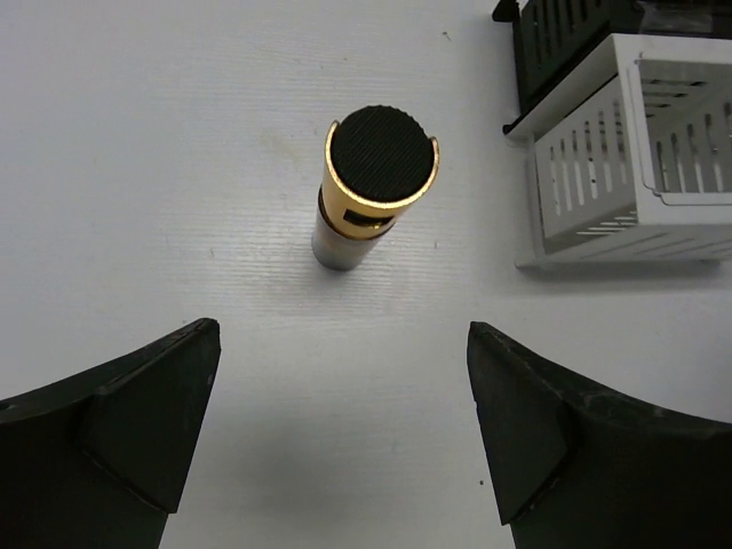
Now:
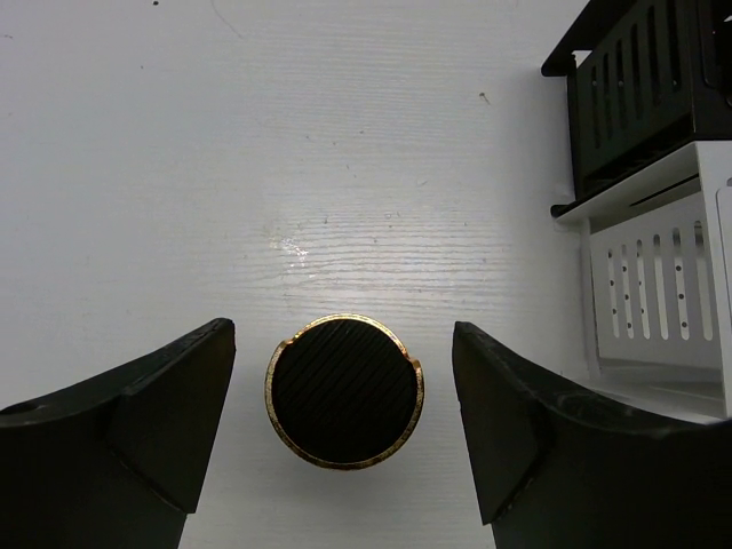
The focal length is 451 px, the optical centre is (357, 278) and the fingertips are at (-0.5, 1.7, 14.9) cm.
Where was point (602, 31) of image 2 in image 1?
out of view
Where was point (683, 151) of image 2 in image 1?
[604, 44]
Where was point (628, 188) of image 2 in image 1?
[563, 93]
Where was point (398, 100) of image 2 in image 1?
[375, 33]
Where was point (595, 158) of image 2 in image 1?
[537, 78]
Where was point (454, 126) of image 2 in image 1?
[422, 58]
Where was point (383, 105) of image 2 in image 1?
[362, 37]
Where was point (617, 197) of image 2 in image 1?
[554, 105]
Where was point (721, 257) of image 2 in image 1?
[632, 121]
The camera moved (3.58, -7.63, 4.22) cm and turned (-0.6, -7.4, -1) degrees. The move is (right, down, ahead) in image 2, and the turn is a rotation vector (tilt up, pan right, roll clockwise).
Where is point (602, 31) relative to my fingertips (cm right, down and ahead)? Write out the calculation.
Same point in image 1: out of view, so can't triangulate
Depth by eye ~ 26.2 cm
Right of the camera ~ 14.5 cm
Down from the camera ~ -14.6 cm
Offset = (right, down, depth) - fingertips = (14.5, -14.6, 26.2) - (-0.5, 1.7, 14.9) = (15.0, -16.3, 11.3) cm
If I closed now, would that point be between the fingertips? no
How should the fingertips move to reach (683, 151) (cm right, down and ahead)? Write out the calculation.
Same point in image 1: (604, 44)
Lens distortion: small
With the camera's turn undone = (604, 44) rotated by (0.6, 7.4, 1) degrees = (692, 23)
Shift in y = 23 - 151 = -128 px
Pixels from centre = 23 - 278 = -255 px
Depth = (focal length * move down - pixels from centre * move ahead) / shift = (451 * (-7.63) - (-255) * 4.22) / (-128) = (-3441.13 - (-1076.1)) / (-128) = -2365.03 / (-128) = 18.5 cm
Right of the camera ~ 13.6 cm
Down from the camera ~ -5.3 cm
Offset = (right, down, depth) - fingertips = (13.6, -5.3, 18.5) - (-0.5, 1.7, 14.9) = (14.1, -7.0, 3.6) cm
If I closed now, would that point be between the fingertips? no
